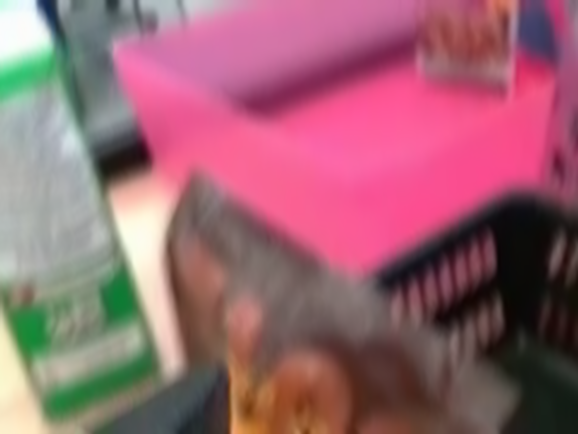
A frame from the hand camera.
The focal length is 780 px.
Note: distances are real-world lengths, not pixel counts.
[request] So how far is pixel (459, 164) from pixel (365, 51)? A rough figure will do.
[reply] 216 millimeters
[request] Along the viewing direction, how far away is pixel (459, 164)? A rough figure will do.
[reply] 273 millimeters
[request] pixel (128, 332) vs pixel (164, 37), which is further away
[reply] pixel (164, 37)
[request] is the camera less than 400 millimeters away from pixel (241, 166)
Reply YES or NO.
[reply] YES
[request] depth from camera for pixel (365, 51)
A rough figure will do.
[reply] 473 millimeters
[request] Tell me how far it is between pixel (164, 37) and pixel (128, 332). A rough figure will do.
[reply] 183 millimeters
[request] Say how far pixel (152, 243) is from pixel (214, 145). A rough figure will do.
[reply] 61 millimeters
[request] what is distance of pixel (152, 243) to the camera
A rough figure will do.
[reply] 359 millimeters
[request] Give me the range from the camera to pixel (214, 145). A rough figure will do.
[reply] 327 millimeters
